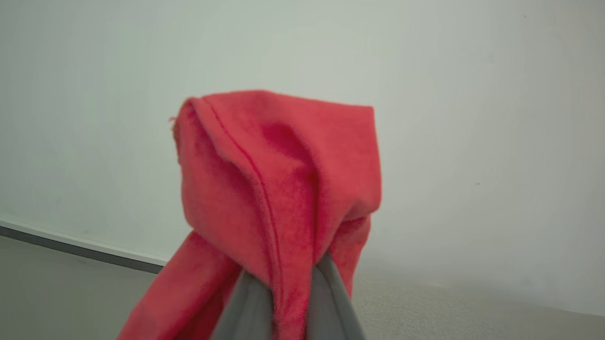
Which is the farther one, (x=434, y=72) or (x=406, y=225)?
(x=406, y=225)

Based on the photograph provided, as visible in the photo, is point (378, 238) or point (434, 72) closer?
point (434, 72)

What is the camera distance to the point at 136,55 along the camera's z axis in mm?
620

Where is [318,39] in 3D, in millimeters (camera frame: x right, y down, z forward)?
(34, -287, 591)

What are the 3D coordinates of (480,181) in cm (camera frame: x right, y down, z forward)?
(44.0, 2.8, 63.6)

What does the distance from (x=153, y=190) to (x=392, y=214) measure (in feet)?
2.101

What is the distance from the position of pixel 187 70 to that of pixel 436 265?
837 millimetres

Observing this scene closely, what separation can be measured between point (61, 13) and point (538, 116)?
3.801 ft

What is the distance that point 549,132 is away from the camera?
593mm

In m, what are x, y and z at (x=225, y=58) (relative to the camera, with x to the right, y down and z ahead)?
(-0.181, -0.261, 0.611)

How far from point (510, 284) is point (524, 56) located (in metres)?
0.599

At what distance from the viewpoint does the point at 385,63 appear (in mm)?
592

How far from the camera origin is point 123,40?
613 millimetres

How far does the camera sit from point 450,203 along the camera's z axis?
65.6 centimetres

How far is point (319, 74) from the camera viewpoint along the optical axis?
23.91 inches

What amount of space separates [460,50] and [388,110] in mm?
189

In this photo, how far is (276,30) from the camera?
0.591 m

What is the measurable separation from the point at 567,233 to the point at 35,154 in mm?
1502

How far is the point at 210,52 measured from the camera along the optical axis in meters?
0.610

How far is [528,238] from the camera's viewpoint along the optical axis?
2.163ft
